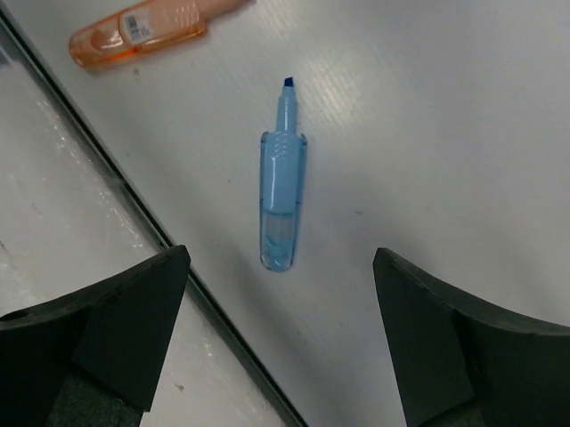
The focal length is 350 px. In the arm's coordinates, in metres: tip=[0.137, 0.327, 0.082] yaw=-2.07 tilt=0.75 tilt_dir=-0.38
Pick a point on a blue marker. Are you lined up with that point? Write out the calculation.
Blue marker: at (283, 149)
Spot straight below the gripper: (295, 229)
Offset right in the picture ~ -0.005 m
Offset up in the picture ~ 0.047 m
Picture right, in the arm's axes = (cos(yaw), sin(yaw)) = (cos(-2.07), sin(-2.07)) = (-0.479, -0.878)
Picture up, in the arm's axes = (-sin(yaw), cos(yaw)) = (0.878, -0.479)
Move = offset right * picture right + offset up * picture up = -0.005 * (-0.479, -0.878) + 0.047 * (0.878, -0.479) = (0.044, -0.018) m
Goal = tip + move = (0.137, 0.327) + (0.044, -0.018) = (0.181, 0.309) m
Length of the move = sqrt(0.044**2 + (-0.018)**2) = 0.048 m
Lined up (within 0.02 m)? 0.048 >= 0.02, so no
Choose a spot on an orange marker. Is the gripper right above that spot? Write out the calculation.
Orange marker: at (151, 26)
Spot straight below the gripper: (295, 229)
Offset right in the picture ~ -0.081 m
Offset up in the picture ~ 0.117 m
Picture right, in the arm's axes = (cos(yaw), sin(yaw)) = (cos(-2.07), sin(-2.07)) = (-0.479, -0.878)
Picture up, in the arm's axes = (-sin(yaw), cos(yaw)) = (0.878, -0.479)
Move = offset right * picture right + offset up * picture up = -0.081 * (-0.479, -0.878) + 0.117 * (0.878, -0.479) = (0.142, 0.015) m
Goal = tip + move = (0.137, 0.327) + (0.142, 0.015) = (0.279, 0.342) m
Length of the move = sqrt(0.142**2 + 0.015**2) = 0.143 m
Lined up (within 0.02 m)? 0.143 >= 0.02, so no
